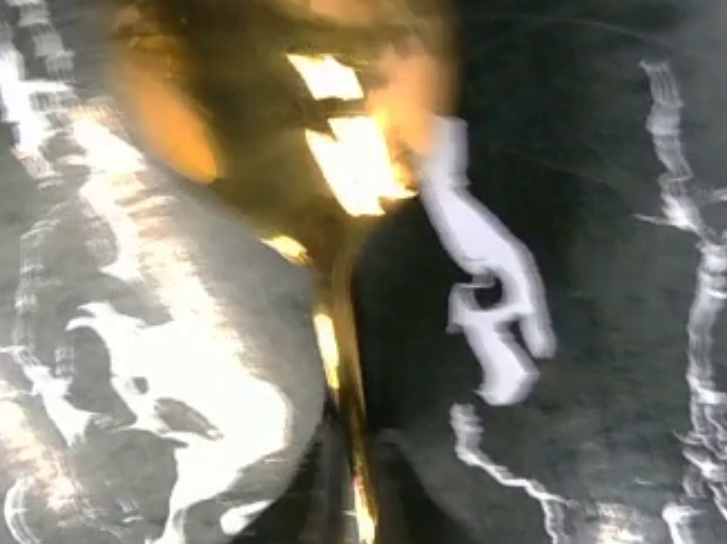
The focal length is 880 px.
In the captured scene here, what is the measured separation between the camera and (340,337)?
14.0 centimetres

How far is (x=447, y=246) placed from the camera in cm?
13.2

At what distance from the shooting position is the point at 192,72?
11.0cm

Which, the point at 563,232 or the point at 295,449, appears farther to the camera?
the point at 295,449

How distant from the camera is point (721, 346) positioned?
0.14 metres

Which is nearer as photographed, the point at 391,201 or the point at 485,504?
the point at 391,201

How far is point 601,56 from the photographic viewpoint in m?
0.12

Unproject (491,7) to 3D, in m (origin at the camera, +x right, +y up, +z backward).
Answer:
(0.017, 0.034, -0.116)

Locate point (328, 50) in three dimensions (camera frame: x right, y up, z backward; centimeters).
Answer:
(-0.4, 2.7, -10.9)

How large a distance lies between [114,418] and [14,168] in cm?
4.6

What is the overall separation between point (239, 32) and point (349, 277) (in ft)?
0.14

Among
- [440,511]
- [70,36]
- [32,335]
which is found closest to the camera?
[440,511]

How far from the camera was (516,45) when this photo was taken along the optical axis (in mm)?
118

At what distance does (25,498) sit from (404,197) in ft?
0.31

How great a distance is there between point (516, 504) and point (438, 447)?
19 mm

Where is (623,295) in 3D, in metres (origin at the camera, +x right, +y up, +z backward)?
(0.040, -0.004, -0.134)

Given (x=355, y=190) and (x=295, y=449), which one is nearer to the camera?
(x=355, y=190)

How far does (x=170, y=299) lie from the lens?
0.14 m

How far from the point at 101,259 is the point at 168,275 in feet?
0.04

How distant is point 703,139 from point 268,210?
0.06 metres

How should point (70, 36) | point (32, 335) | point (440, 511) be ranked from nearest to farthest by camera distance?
point (440, 511) → point (70, 36) → point (32, 335)

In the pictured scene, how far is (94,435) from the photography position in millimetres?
153

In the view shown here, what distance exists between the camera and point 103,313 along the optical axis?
0.463 feet
